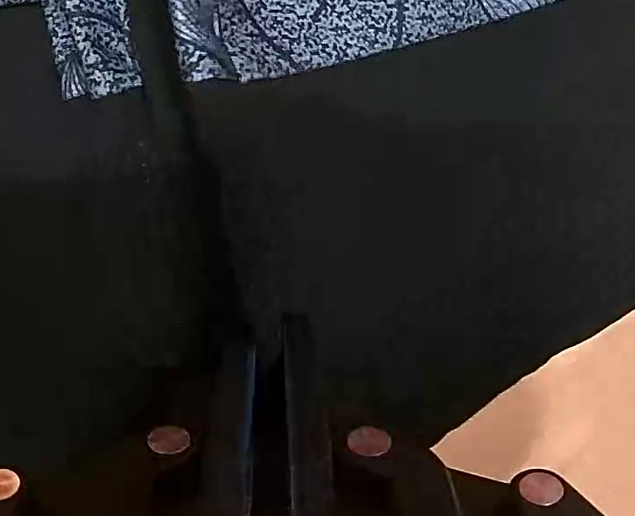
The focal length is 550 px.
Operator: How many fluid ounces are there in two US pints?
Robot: 32 fluid ounces
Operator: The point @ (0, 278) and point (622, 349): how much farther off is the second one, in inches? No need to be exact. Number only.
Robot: 3
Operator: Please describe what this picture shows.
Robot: The picture shows a large dark surface with blue-and-white patterned material along the top, a tan area at the lower right, and dark gripper parts with round reddish discs at the bottom.
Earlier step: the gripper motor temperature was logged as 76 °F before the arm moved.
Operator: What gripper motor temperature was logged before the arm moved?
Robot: 76 °F
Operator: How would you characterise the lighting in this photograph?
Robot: The image is dim, with much of the scene in deep shadow.
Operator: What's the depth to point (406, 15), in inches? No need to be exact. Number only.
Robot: 6
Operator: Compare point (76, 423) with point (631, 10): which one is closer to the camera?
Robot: point (76, 423)
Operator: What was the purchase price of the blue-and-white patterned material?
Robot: The photo cannot show its price.
